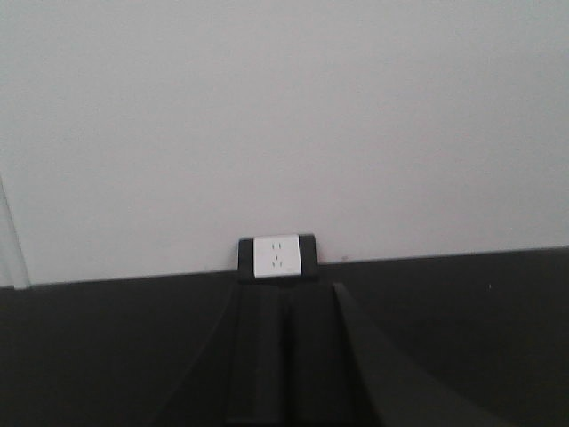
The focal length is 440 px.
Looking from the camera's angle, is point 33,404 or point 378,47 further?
point 378,47

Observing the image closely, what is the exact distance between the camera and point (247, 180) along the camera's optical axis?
2.658ft

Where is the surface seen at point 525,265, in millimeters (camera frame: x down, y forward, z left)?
(116, 787, -428)

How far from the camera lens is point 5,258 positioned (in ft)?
2.80

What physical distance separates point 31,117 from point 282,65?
44.7cm

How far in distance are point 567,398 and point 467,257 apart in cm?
35.4

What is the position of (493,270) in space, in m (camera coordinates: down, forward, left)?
(0.125, 0.781, -0.368)

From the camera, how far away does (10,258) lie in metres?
0.85

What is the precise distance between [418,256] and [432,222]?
72 millimetres

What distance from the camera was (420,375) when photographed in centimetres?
7.8

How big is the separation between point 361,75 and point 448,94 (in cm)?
15.5

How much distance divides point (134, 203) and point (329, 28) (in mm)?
469

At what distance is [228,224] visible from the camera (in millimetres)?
839

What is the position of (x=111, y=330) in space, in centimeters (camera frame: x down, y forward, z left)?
(20.9, 70.7, 27.7)

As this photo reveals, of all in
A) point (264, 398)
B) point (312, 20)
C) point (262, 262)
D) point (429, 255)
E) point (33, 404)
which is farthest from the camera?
point (429, 255)

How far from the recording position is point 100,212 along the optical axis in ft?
2.72

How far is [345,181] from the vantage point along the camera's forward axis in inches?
31.94

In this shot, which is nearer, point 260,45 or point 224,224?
point 260,45

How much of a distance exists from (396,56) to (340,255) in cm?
37.9

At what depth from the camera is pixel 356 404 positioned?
0.08 m

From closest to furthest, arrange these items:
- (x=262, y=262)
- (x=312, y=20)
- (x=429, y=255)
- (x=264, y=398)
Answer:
(x=264, y=398) → (x=312, y=20) → (x=262, y=262) → (x=429, y=255)

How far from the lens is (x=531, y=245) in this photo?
849mm

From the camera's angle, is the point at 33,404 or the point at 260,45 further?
the point at 260,45
